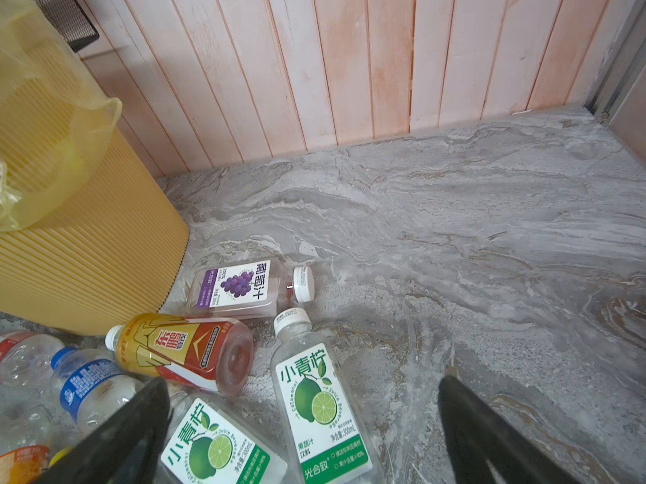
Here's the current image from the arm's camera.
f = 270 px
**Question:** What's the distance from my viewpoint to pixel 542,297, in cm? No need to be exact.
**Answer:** 29

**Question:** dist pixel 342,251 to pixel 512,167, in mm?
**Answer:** 264

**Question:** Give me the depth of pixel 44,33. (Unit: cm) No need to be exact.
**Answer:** 24

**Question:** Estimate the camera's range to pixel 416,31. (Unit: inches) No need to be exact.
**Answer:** 16

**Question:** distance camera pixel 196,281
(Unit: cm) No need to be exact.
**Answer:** 34

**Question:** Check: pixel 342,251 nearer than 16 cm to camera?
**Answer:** No.

